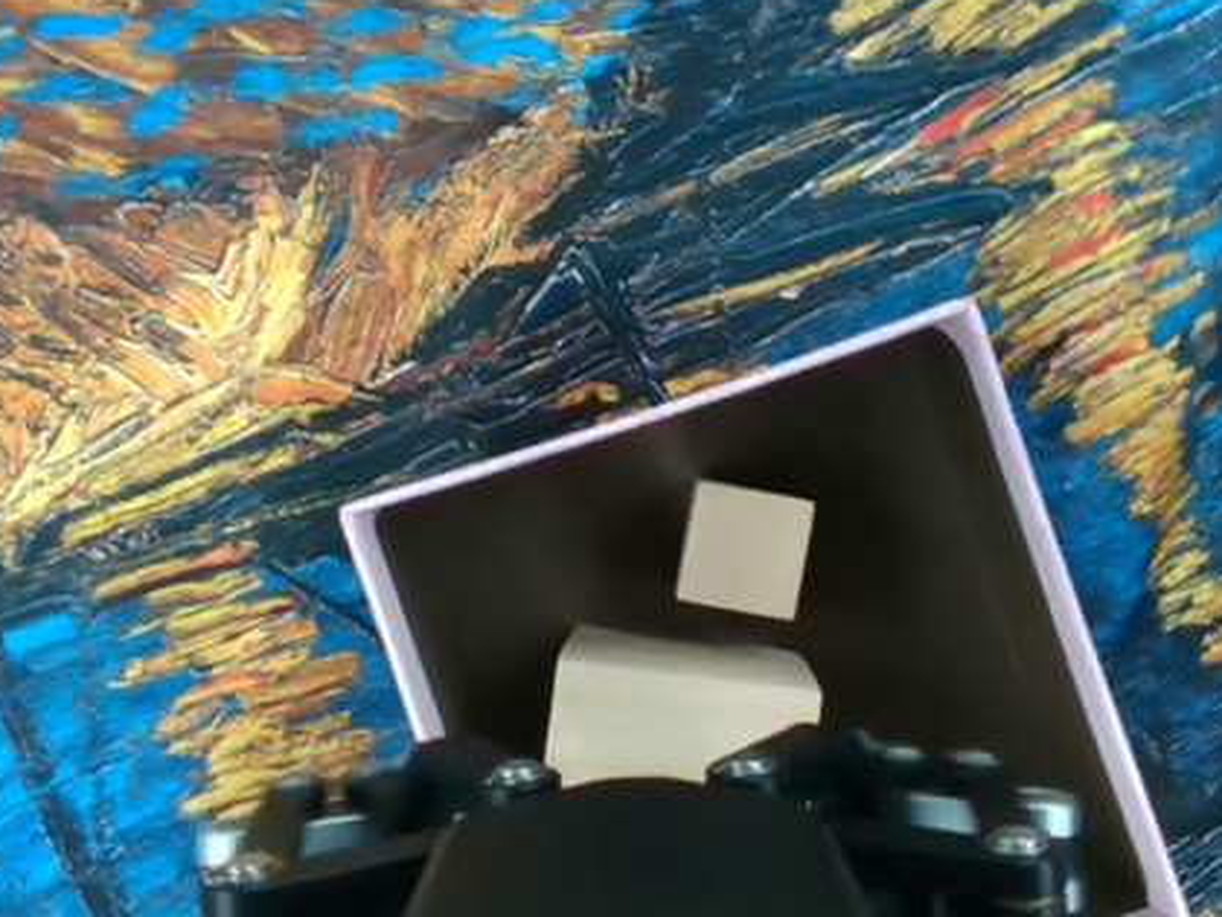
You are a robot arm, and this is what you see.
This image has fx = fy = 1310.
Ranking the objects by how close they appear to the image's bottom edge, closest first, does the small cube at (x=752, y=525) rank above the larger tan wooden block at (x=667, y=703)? No.
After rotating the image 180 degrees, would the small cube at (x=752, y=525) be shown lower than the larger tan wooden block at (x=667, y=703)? Yes.
